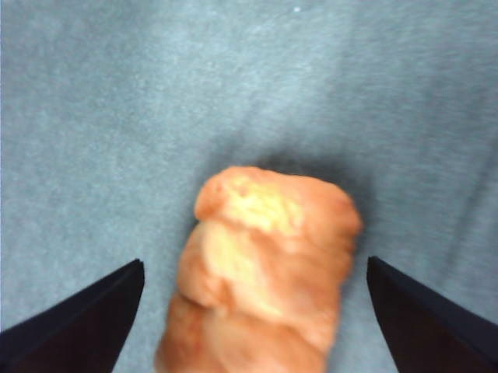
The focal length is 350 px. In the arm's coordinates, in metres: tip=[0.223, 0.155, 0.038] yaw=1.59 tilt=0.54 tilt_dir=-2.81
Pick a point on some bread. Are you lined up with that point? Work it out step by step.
Bread: at (264, 272)
Spot straight below the gripper: (258, 269)
Gap right in the picture ≈ 0.005 m
Gap up in the picture ≈ 0.001 m
Picture right, in the arm's axes = (cos(yaw), sin(yaw)) = (cos(1.59), sin(1.59)) = (-0.019, 1.000)
Picture up, in the arm's axes = (-sin(yaw), cos(yaw)) = (-1.000, -0.019)
Move = gap right · picture right + gap up · picture up = 0.005 · (-0.019, 1.000) + 0.001 · (-1.000, -0.019) = (-0.001, 0.005) m
Target = tip + move = (0.223, 0.155) + (-0.001, 0.005) = (0.222, 0.160) m
Distance to move = √((-0.001)² + 0.005²) = 0.005 m
Lined up (within 0.02 m)? 0.005 < 0.02, so yes
